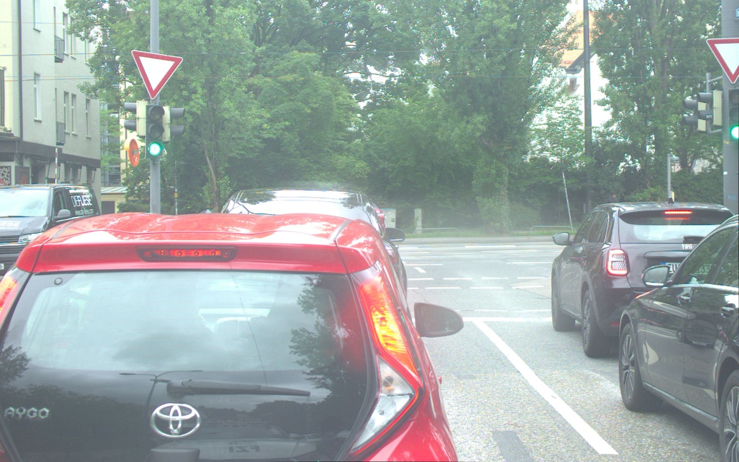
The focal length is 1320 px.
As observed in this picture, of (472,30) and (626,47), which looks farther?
(626,47)

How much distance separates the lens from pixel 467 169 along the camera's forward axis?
5908cm

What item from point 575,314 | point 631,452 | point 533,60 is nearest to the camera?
point 631,452

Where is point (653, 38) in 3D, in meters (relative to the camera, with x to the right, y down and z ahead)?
(12.94, -8.43, 59.61)

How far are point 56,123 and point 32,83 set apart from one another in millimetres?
4366

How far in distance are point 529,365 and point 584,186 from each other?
1875 inches

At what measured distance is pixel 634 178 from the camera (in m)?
59.4

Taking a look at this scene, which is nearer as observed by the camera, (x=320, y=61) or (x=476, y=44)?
(x=476, y=44)

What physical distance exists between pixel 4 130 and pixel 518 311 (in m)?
44.5

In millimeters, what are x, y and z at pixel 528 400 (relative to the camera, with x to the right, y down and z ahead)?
(1254, 1344, 10258)

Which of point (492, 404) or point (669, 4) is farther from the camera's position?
point (669, 4)

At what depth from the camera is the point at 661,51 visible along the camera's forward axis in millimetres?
57771

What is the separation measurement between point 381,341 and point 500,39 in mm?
46371

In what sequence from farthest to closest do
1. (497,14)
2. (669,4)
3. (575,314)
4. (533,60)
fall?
(669,4)
(533,60)
(497,14)
(575,314)

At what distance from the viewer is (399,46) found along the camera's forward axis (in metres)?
68.7

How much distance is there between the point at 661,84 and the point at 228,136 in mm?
19503

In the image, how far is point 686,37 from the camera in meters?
58.6

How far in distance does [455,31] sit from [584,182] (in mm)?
13343

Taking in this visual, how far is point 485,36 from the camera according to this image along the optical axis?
48852mm

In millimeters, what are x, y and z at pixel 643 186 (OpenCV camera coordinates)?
(12695, -1809, 60559)

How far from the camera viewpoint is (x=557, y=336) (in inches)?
604

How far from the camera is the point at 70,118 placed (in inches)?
2802

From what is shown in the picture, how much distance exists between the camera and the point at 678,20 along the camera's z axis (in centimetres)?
5741
